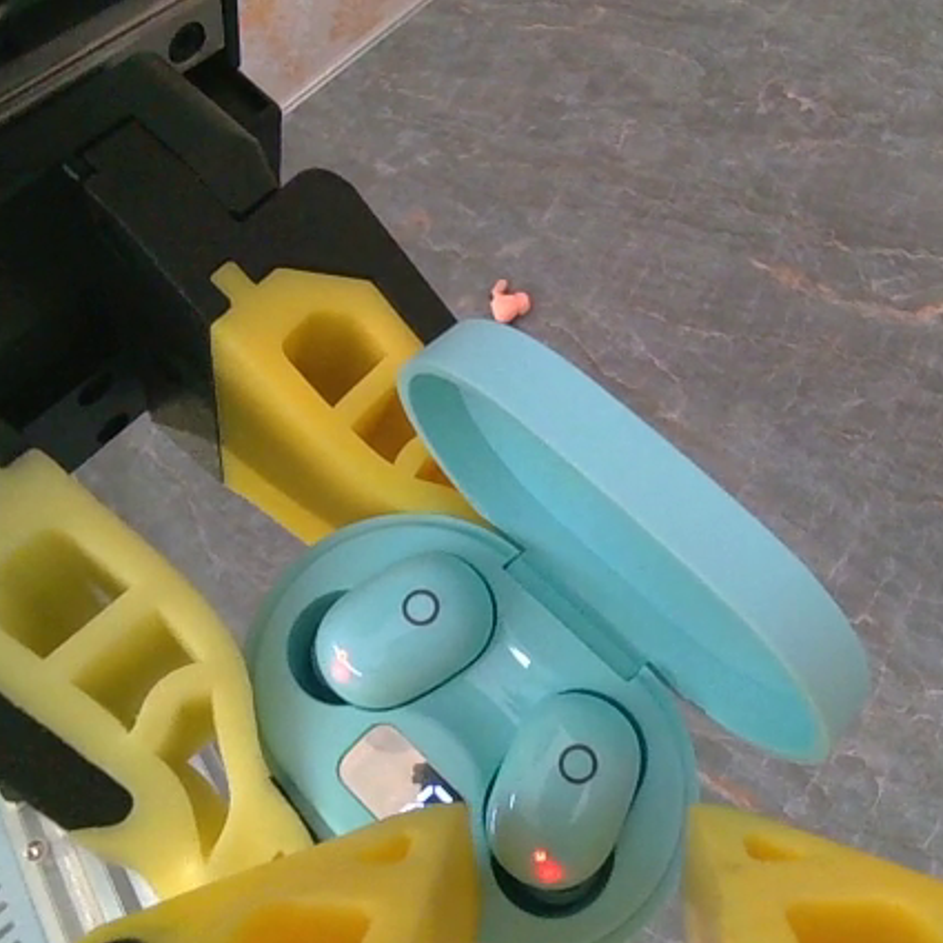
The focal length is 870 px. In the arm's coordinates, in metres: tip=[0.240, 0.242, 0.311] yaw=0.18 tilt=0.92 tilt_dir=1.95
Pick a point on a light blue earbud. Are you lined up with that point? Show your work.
Light blue earbud: pixel (416, 622)
Spot straight below the gripper: (578, 847)
Offset right in the image ≈ -0.016 m
Offset up in the image ≈ 0.023 m
Image right, in the arm's axes = (cos(yaw), sin(yaw)) = (cos(0.18), sin(0.18)) = (0.984, 0.179)
Image up, in the arm's axes = (-sin(yaw), cos(yaw)) = (-0.179, 0.984)
Move = offset right × image right + offset up × image up = -0.016 × (0.984, 0.179) + 0.023 × (-0.179, 0.984) = (-0.020, 0.020) m
Target = tip + move = (0.240, 0.242) + (-0.020, 0.020) = (0.220, 0.262) m
Length of the move = √((-0.020)² + 0.020²) = 0.028 m
Lined up (within 0.02 m)? 0.028 ≥ 0.02, so no
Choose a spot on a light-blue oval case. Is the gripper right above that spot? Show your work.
Light-blue oval case: pixel (642, 589)
Spot straight below the gripper: (578, 847)
Offset right in the image ≈ 0.008 m
Offset up in the image ≈ 0.030 m
Image right, in the arm's axes = (cos(yaw), sin(yaw)) = (cos(0.18), sin(0.18)) = (0.984, 0.179)
Image up, in the arm's axes = (-sin(yaw), cos(yaw)) = (-0.179, 0.984)
Move = offset right × image right + offset up × image up = 0.008 × (0.984, 0.179) + 0.030 × (-0.179, 0.984) = (0.003, 0.031) m
Target = tip + move = (0.240, 0.242) + (0.003, 0.031) = (0.243, 0.273) m
Length of the move = √(0.003² + 0.031²) = 0.031 m
Lined up (within 0.02 m)? 0.031 ≥ 0.02, so no
